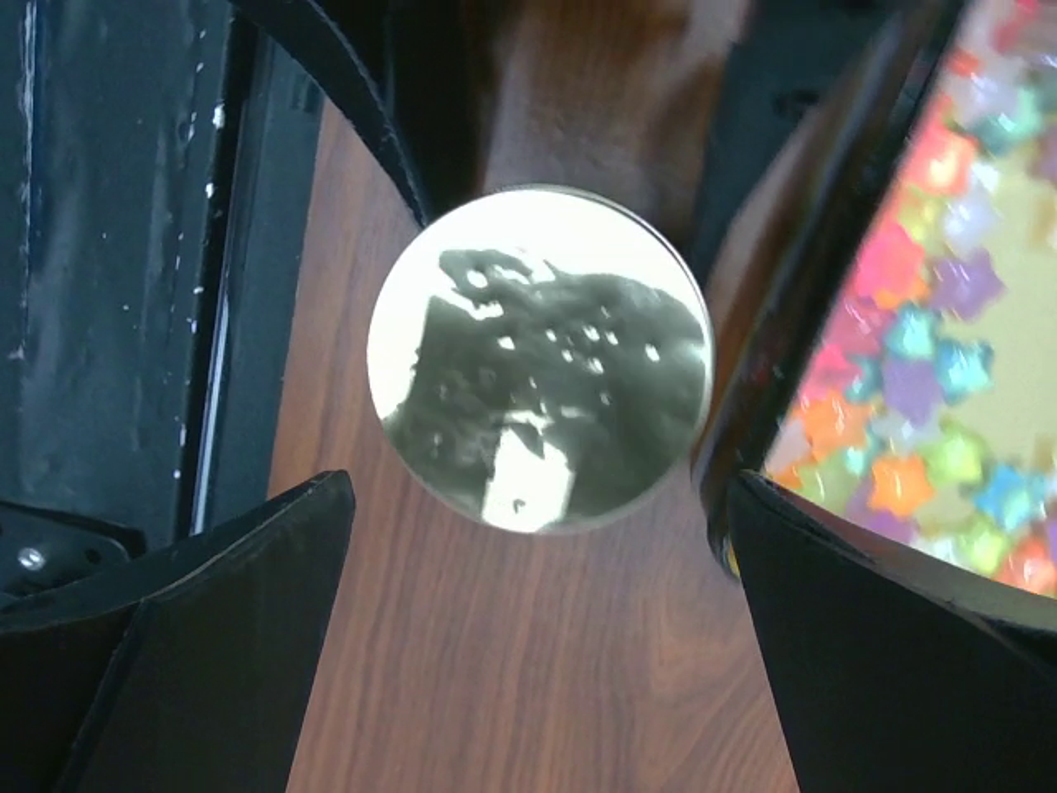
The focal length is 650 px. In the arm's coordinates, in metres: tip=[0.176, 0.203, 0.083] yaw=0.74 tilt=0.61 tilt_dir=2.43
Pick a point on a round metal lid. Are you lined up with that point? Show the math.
Round metal lid: pixel (540, 337)
Going straight down, the gripper lands at: (539, 470)
Offset right in the image ~ 0.000 m
Offset up in the image ~ 0.033 m
Image right, in the arm's axes = (cos(yaw), sin(yaw)) = (cos(0.74), sin(0.74)) = (0.738, 0.674)
Image up, in the arm's axes = (-sin(yaw), cos(yaw)) = (-0.674, 0.738)
Move = offset right * image right + offset up * image up = 0.000 * (0.738, 0.674) + 0.033 * (-0.674, 0.738) = (-0.022, 0.024) m
New position = tip + move = (0.176, 0.203) + (-0.022, 0.024) = (0.154, 0.227) m
Distance to move = sqrt((-0.022)**2 + 0.024**2) = 0.033 m
Lined up (within 0.02 m)? 0.033 >= 0.02, so no
